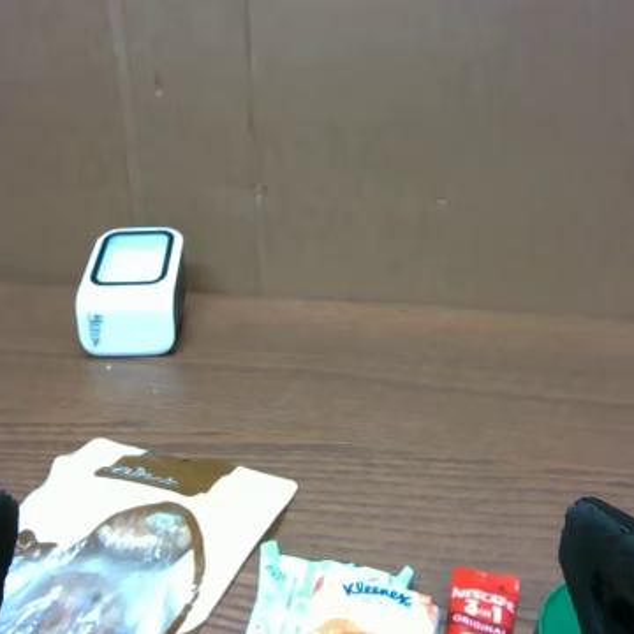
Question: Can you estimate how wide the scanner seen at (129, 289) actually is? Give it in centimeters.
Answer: 9.5 cm.

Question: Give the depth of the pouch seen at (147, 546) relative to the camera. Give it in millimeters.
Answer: 324 mm.

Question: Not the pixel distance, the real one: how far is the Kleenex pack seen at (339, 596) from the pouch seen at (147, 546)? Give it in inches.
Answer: 4.7 in.

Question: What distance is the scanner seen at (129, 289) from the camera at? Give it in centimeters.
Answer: 51.7 cm.

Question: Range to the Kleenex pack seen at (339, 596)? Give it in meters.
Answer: 0.267 m.

